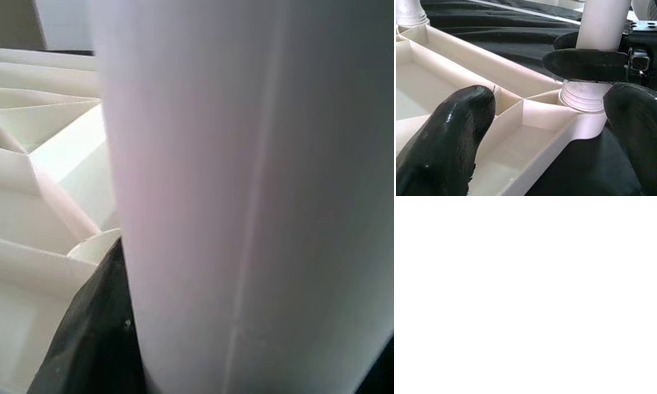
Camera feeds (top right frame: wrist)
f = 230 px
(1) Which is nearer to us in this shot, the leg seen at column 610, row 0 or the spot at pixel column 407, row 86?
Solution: leg seen at column 610, row 0
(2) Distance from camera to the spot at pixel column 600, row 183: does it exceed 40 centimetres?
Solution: No
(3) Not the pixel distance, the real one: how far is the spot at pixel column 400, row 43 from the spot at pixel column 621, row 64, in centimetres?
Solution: 31.8
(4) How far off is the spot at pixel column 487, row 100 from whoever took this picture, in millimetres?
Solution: 90
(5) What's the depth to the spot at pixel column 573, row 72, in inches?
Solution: 7.8
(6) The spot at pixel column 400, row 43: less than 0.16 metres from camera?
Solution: No
